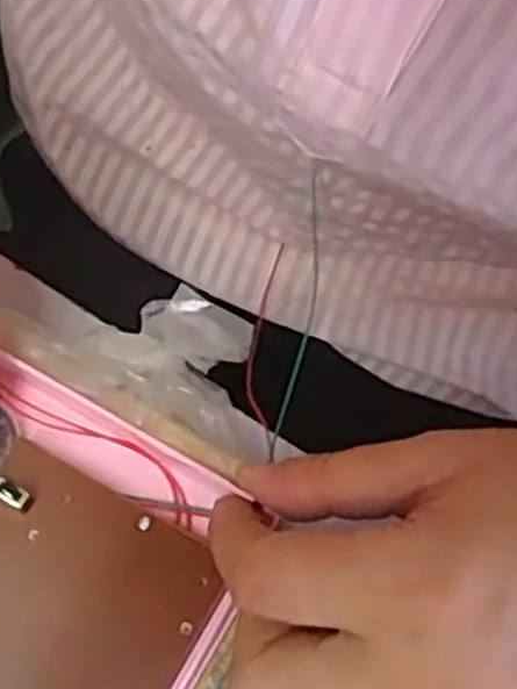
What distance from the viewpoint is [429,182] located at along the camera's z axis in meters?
0.268

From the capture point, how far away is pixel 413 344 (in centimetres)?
36.2

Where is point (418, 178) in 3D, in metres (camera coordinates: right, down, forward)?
(0.044, -0.046, 0.267)

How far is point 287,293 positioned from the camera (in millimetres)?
374

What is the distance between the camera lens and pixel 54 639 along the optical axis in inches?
9.71

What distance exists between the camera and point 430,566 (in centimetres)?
20.7

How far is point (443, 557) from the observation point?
207 mm

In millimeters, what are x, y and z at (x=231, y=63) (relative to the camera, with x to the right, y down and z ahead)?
(-8, -79, 264)

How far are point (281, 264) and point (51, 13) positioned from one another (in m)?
0.131

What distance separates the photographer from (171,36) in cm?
27.9

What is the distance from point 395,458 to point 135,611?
0.083 m

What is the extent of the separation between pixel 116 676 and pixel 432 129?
170 mm

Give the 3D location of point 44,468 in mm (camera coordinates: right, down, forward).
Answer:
(-63, 37, 264)

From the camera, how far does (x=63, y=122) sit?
355mm

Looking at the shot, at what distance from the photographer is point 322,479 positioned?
0.256m

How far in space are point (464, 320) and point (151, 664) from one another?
184 mm

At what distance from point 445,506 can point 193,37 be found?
0.490 ft

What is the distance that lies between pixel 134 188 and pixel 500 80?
0.171 meters
